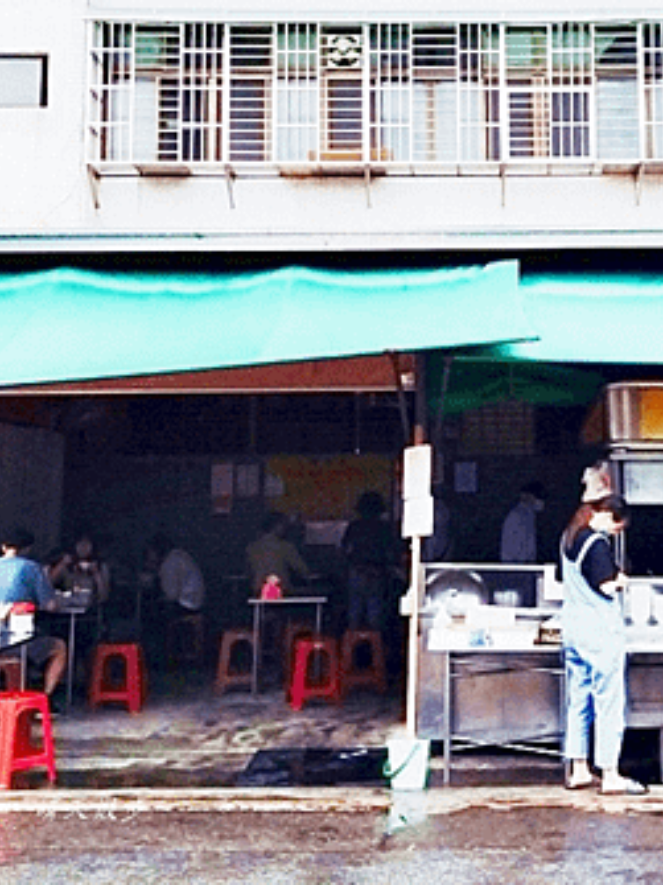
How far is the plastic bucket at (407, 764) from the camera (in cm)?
611.7
